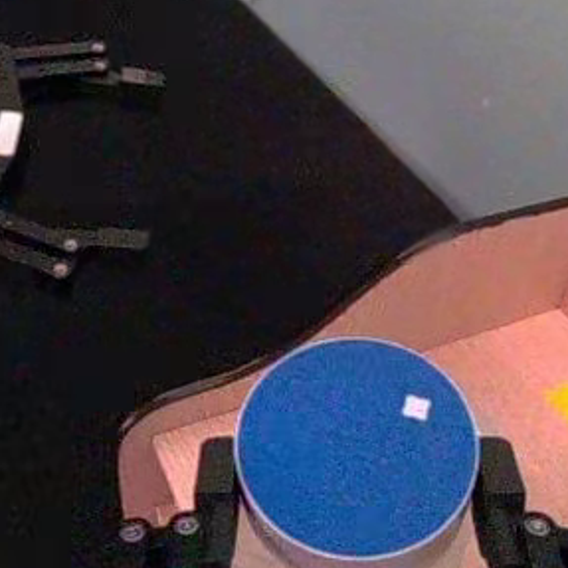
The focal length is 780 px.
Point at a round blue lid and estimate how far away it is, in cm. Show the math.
Location: (357, 438)
Endpoints: (236, 448), (477, 448)
Size in pixels = 477 - 236 = 241 px
Actual size ≈ 4.6 cm
Distance = focal length × actual size / size in pixels = 780 × 4.6 / 241 = 14.9 cm
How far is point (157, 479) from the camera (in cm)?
25.9
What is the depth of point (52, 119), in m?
0.555
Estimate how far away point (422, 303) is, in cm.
27.4
